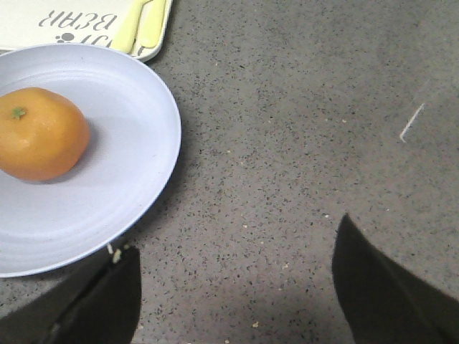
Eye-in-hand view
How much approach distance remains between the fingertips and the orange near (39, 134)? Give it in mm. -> around 152 mm
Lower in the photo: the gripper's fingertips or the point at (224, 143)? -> the gripper's fingertips
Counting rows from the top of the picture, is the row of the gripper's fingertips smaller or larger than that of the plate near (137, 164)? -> larger
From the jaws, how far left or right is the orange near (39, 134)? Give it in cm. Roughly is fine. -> left 14 cm
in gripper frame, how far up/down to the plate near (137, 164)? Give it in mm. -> down 39 mm
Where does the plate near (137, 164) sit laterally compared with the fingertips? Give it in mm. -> left 83 mm
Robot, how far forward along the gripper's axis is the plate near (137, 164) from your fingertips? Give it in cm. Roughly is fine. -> around 19 cm
